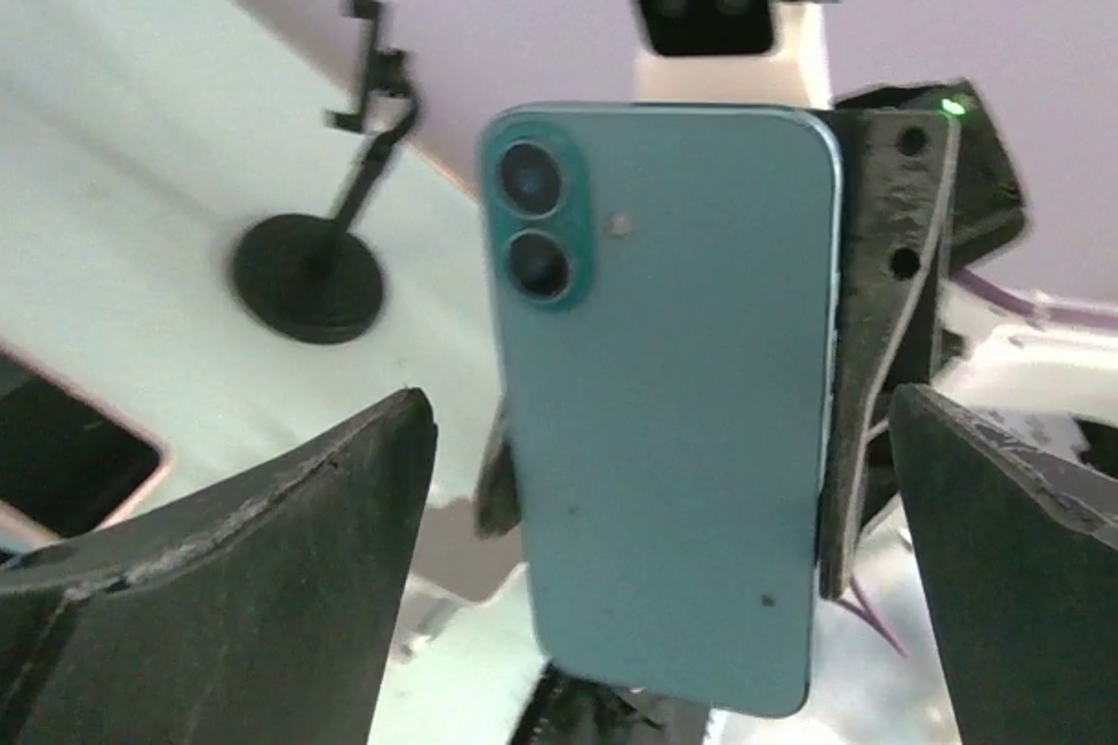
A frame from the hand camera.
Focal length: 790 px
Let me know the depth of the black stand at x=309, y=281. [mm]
Roughly 570 mm
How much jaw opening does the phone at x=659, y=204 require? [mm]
Roughly 69 mm
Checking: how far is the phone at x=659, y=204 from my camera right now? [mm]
Roughly 145 mm
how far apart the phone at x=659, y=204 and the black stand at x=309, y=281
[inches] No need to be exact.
Roughly 20 in
